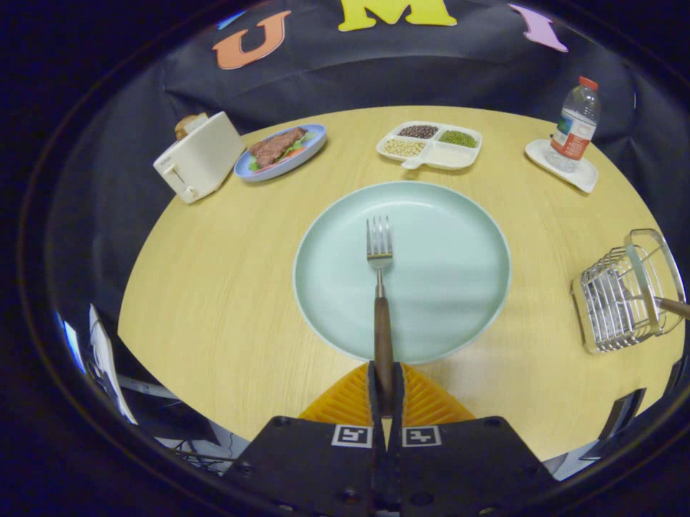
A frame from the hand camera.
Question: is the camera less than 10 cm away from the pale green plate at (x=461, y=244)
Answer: No.

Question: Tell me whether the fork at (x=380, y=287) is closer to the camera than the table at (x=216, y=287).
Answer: Yes.

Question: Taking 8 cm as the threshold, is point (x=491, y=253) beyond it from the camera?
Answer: Yes.

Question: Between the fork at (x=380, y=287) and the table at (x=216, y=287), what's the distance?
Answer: ~22.0 cm.

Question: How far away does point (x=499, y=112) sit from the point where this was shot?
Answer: ~39.0 cm.

